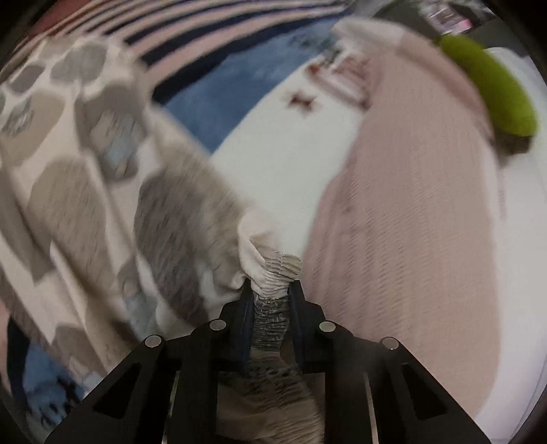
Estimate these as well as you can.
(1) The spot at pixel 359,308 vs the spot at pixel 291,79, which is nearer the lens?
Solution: The spot at pixel 359,308.
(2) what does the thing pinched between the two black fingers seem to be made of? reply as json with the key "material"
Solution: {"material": "fabric"}
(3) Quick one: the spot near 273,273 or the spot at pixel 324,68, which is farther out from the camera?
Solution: The spot at pixel 324,68.
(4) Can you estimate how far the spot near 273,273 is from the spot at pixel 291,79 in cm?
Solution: 22.6 cm.
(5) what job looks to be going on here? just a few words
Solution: picking up or sorting laundry
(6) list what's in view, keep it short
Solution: spotted cloth, striped cloth, pinkish cloth, white cloth with a star, green object, black gripper fingers
